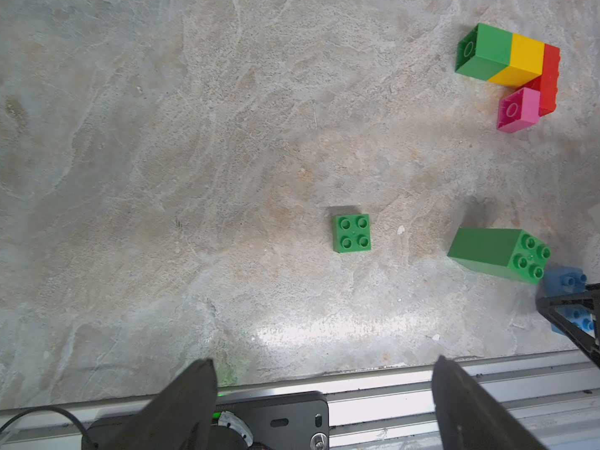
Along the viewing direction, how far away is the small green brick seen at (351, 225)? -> 253 millimetres.
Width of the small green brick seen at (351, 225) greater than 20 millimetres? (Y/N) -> Y.
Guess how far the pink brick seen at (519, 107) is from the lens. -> 287 millimetres.
